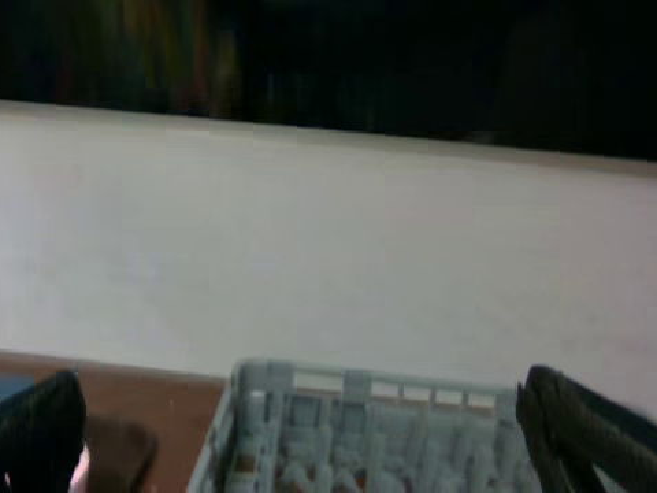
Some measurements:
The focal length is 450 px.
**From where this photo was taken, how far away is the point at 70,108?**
About 57.5 cm

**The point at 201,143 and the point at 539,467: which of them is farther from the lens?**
The point at 201,143

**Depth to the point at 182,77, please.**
About 57.4 cm

